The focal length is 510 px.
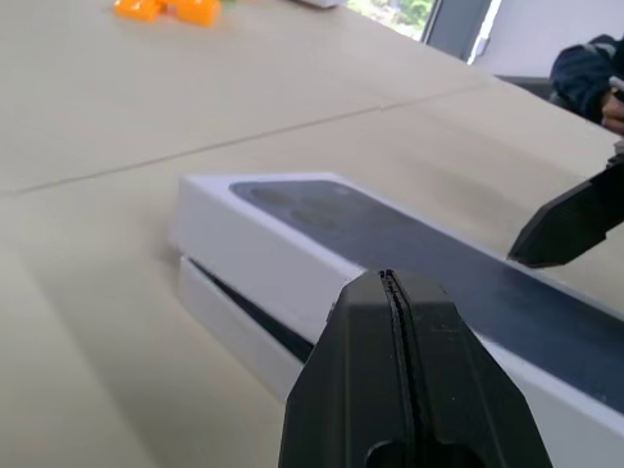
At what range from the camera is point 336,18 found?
1.971ft

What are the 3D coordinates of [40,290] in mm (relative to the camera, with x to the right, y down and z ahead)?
(-82, 17, 156)

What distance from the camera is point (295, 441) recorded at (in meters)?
0.062

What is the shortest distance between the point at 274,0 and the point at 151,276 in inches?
19.33

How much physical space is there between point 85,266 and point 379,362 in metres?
0.134

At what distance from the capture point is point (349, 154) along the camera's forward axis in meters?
0.295

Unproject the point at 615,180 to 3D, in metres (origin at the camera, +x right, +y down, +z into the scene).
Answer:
(0.128, -0.023, 0.204)

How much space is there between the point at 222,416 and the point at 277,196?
0.225 ft

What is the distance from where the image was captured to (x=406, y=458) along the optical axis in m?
0.057

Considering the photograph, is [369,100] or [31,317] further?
[369,100]

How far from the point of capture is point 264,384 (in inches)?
5.90

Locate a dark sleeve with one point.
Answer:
[596, 67]

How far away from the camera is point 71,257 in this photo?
0.171 meters

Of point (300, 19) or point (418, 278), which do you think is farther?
point (300, 19)

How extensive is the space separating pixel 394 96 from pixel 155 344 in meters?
0.318

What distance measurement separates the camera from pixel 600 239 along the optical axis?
210mm

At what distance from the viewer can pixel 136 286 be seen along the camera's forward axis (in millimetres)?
168

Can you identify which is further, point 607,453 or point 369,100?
point 369,100
